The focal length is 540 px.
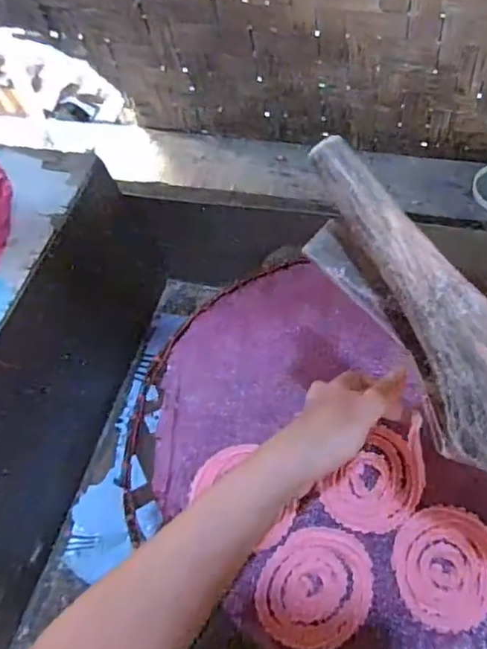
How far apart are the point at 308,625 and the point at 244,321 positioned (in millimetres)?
265

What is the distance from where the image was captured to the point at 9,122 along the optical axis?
0.927 m

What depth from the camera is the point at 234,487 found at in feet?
1.155

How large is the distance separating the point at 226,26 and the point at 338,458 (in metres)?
0.561

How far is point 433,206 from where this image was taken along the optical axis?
689 millimetres

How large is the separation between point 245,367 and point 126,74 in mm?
517

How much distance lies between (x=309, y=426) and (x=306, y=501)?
10.7cm

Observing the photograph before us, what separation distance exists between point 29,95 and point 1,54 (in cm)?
11.6

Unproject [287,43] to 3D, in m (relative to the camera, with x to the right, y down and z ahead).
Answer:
(0.064, -0.344, 0.664)

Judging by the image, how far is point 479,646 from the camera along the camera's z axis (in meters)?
0.354

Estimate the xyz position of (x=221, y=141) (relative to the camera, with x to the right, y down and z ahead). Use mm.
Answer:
(-18, -278, 843)

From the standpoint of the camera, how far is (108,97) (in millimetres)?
945

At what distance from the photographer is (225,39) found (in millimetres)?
697

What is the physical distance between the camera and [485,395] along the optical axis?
0.253 metres

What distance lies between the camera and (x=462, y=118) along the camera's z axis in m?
0.675

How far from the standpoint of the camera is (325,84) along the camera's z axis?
703 mm

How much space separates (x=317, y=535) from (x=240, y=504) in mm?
108

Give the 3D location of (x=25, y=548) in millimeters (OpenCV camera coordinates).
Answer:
(-222, 245, 667)
